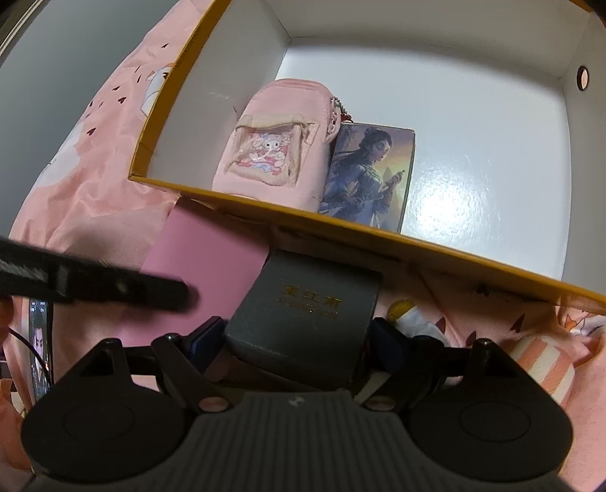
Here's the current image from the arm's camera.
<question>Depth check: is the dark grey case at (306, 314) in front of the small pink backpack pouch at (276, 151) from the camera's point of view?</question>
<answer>yes</answer>
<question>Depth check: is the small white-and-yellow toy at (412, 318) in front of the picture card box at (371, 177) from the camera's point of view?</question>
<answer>yes</answer>
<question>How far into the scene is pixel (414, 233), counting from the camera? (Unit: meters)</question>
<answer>0.180</answer>
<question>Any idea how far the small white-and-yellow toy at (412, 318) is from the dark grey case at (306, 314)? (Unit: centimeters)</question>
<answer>6.8</answer>
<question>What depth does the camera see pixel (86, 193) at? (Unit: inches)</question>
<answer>9.6</answer>
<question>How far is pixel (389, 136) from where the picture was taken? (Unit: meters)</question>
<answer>0.177</answer>
